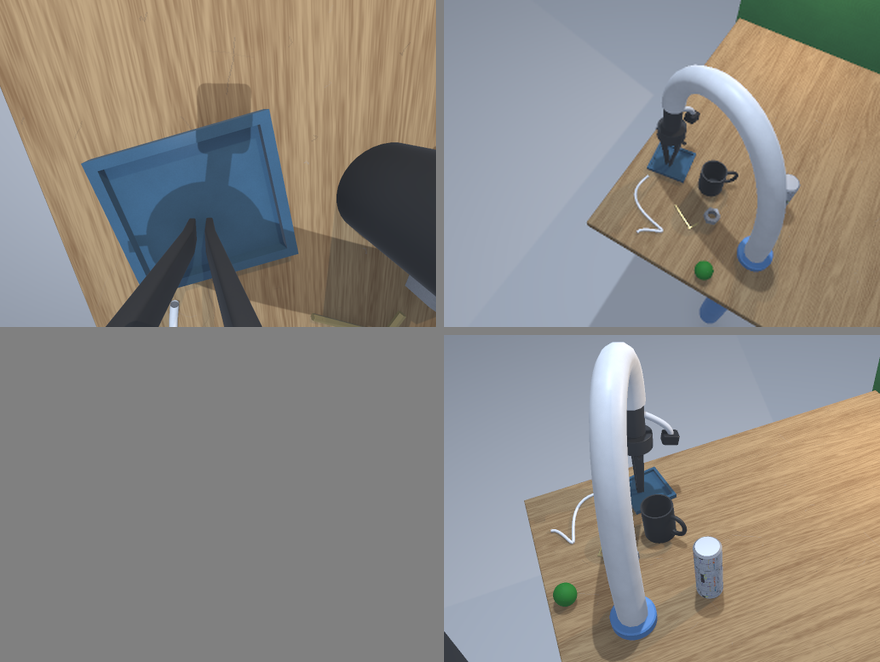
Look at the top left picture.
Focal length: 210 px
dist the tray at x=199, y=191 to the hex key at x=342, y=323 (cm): 17.4
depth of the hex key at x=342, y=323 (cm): 18.2
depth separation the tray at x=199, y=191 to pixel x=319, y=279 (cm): 3.1
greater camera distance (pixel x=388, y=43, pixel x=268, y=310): pixel x=268, y=310
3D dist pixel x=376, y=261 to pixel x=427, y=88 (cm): 13.3
